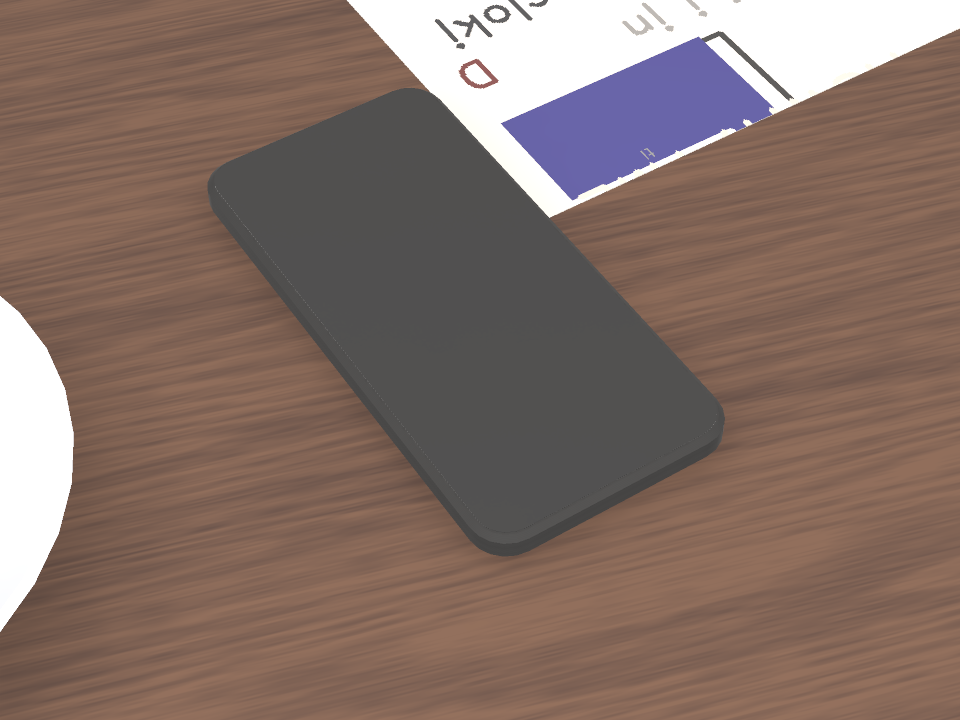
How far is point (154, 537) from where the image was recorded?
0.487 m

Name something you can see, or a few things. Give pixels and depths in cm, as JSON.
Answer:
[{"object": "phone", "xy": [465, 320], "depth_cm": 51.9}]

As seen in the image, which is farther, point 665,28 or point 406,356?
point 665,28

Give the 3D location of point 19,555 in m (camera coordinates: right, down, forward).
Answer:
(-0.100, 0.043, 0.458)

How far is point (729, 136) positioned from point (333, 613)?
185mm

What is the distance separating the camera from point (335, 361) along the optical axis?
516mm

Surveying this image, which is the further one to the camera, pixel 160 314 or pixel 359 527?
pixel 160 314

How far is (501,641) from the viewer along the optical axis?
0.468 metres

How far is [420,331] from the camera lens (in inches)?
20.36

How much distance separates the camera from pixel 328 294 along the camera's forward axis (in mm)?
525

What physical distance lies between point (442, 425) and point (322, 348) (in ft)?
0.138

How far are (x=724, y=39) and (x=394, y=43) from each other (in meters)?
0.094

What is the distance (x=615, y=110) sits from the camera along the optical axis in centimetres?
58.0

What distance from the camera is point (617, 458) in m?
0.491

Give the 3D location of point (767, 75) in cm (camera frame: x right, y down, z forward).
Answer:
(8.1, -8.0, 58.9)

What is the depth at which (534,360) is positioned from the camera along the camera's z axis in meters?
0.511

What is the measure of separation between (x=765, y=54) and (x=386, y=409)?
0.558 ft

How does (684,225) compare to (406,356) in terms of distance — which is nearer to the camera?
(406,356)
